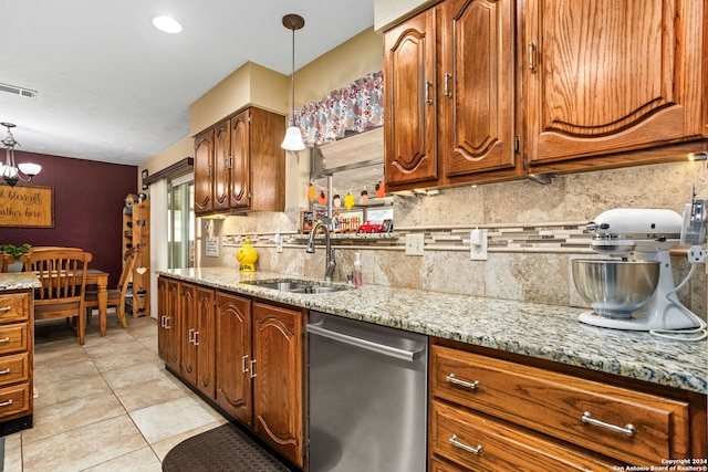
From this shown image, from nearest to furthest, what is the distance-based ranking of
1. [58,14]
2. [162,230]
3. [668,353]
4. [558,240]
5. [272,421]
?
[668,353], [558,240], [272,421], [58,14], [162,230]

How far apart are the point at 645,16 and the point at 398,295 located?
4.30ft

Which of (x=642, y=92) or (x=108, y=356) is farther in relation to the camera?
(x=108, y=356)

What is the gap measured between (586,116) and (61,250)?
478 cm

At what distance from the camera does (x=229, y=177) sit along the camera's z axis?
3064 mm

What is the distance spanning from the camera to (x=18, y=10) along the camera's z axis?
214 cm

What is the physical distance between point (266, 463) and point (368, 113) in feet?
6.66

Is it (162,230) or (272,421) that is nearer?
(272,421)

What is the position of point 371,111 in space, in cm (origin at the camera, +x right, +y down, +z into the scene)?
(11, -78, 226)

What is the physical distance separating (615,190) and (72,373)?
3.97m

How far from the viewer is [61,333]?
4.36 meters

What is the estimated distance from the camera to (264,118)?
9.59 ft

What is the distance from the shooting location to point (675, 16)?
99cm

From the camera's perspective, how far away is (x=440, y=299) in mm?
1631

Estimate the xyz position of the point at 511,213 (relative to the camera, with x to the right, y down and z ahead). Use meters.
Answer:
(0.69, -0.10, 1.59)

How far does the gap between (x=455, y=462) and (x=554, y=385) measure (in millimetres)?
404

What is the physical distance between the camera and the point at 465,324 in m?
1.14

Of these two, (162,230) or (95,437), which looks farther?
(162,230)

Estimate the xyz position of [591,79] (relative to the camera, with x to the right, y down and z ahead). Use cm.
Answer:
(75, -49, 114)

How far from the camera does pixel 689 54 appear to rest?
98 centimetres

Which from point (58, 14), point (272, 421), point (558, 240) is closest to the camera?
point (558, 240)

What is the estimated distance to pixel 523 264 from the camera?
1547mm

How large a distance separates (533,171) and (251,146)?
7.09 ft
